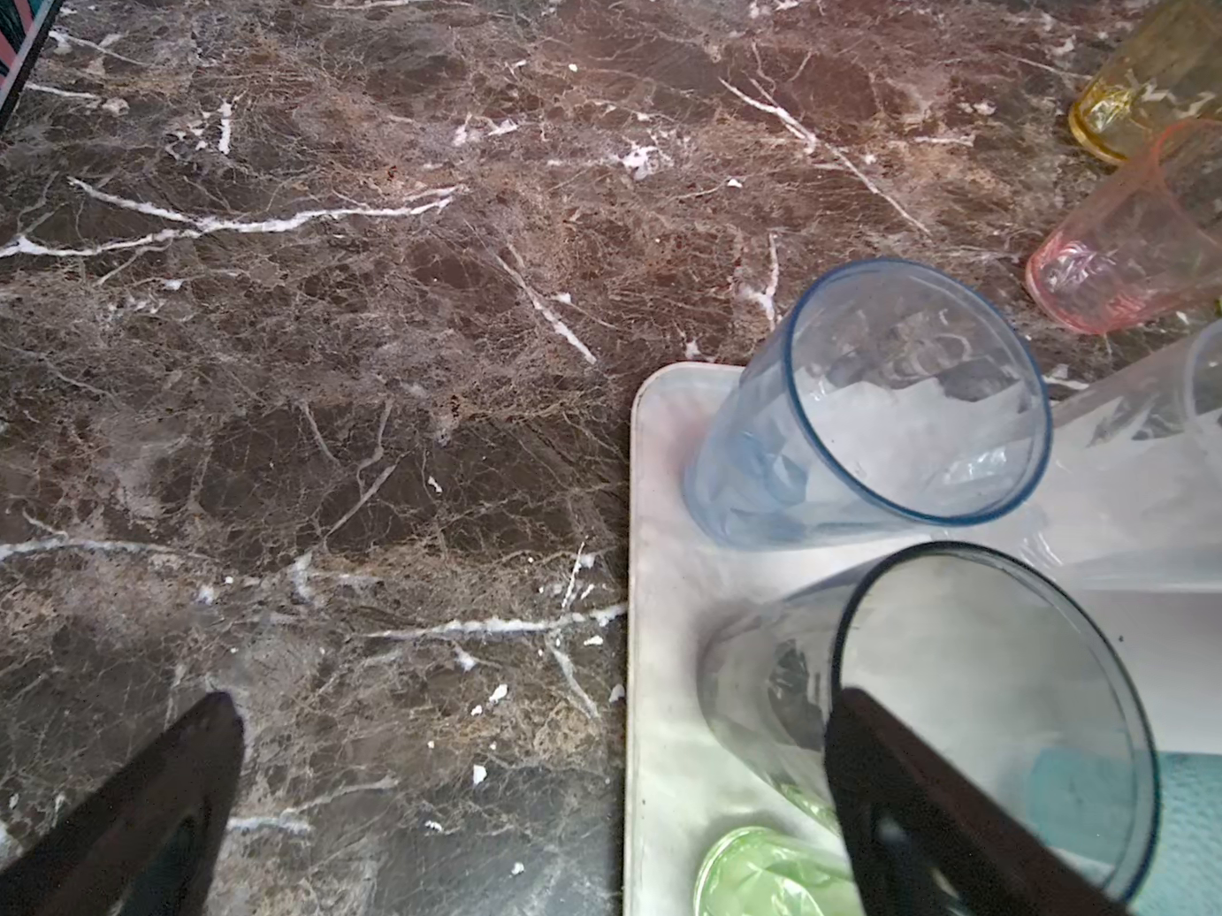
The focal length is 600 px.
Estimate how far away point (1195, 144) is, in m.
0.32
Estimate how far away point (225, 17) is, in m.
0.41
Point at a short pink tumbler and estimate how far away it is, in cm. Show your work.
Location: (1131, 247)
Opposite edges: (1139, 154), (1196, 301)
Span in the image = √((1196 - 1139)² + (301 - 154)²) = 158 px
Actual span ≈ 7.8 cm
Depth = focal length × actual span / span in the image = 600 × 7.8 / 158 = 29.6 cm
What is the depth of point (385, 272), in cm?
34.9
